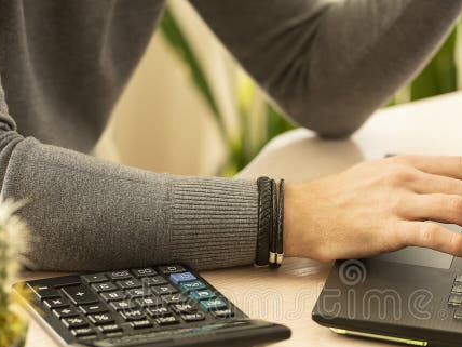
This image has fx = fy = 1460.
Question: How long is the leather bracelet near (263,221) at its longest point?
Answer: Estimated 71 millimetres.

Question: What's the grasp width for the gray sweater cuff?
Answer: Around 71 millimetres, I'd say.

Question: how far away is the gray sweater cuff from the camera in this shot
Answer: I'd estimate 1144 millimetres.

